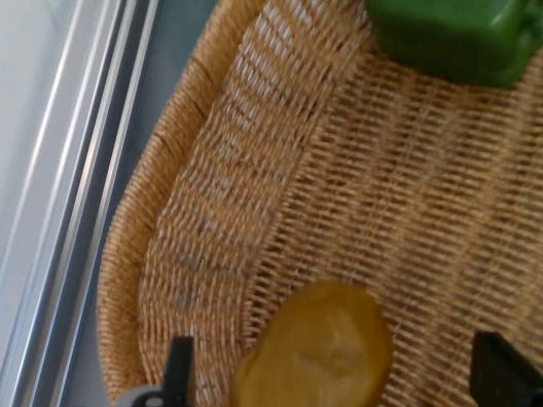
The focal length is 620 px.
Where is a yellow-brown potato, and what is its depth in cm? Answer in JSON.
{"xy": [322, 355], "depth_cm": 25.7}
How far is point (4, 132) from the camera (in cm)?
50.1
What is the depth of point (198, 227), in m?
0.325
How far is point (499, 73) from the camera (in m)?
0.285
